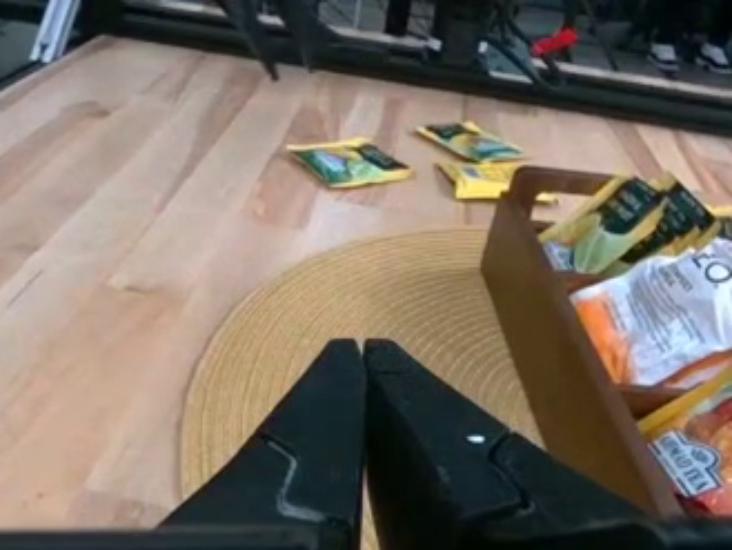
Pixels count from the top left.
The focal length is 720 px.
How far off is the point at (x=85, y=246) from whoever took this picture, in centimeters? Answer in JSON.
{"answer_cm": 38.3}

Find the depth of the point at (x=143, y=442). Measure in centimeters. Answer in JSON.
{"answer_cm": 27.5}

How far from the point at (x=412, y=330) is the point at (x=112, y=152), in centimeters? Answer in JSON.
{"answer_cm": 26.1}

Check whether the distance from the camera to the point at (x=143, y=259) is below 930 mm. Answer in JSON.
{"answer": true}

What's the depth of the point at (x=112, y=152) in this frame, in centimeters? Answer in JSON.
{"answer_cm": 48.9}

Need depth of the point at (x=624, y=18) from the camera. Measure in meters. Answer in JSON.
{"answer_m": 3.606}

